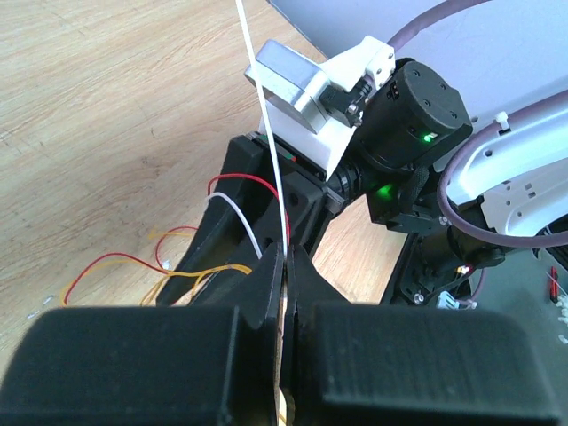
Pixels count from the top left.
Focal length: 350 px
Operator: Which is nearest the camera out of pixel <553, 262> and pixel <325, 288>?
Robot: Pixel <325, 288>
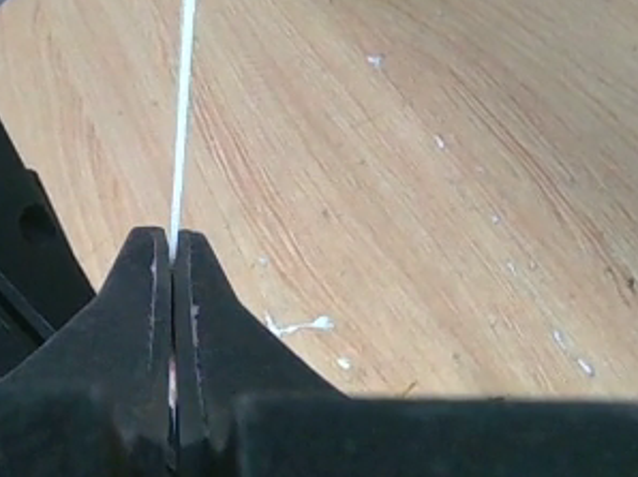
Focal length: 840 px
Operator: Which is nearest the camera out of pixel <20, 321> and pixel <347, 114>?
Robot: Pixel <20, 321>
